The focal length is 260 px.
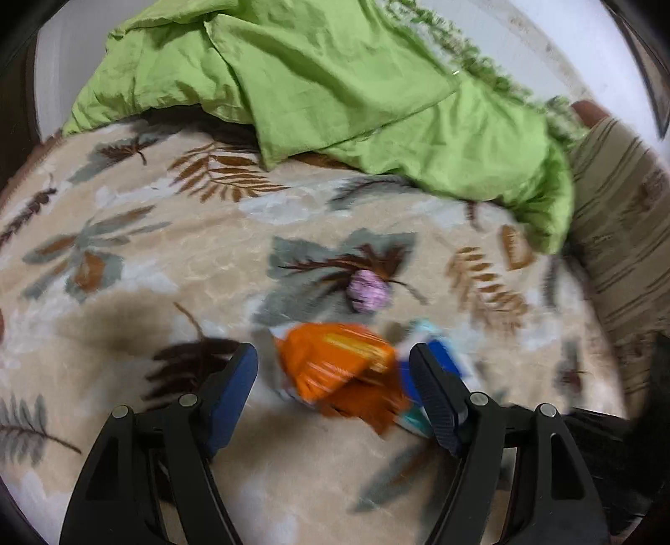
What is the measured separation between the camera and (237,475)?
0.110 m

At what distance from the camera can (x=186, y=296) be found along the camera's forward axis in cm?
16.4

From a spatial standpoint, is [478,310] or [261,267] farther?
[478,310]

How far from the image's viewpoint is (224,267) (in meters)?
0.188

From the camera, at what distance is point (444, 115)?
0.341m

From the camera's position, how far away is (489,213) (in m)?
0.427

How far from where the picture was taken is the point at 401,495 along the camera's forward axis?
12.6 cm

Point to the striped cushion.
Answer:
(620, 235)

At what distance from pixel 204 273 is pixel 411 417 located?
0.182 metres

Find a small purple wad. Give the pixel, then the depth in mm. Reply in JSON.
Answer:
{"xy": [369, 291], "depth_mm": 199}

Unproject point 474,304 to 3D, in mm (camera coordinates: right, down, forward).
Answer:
(155, 28, 254)

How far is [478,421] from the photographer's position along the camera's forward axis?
0.063 meters

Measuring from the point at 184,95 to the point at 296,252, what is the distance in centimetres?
24.6

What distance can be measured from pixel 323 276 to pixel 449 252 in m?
0.177

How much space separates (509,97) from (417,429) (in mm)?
688

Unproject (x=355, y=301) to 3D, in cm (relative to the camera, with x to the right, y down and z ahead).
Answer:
(1.7, 1.7, 20.2)

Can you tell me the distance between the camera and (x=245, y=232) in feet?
0.708

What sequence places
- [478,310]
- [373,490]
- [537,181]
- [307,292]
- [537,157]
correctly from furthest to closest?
[537,181] → [537,157] → [478,310] → [307,292] → [373,490]

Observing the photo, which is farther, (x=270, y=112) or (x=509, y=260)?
(x=509, y=260)
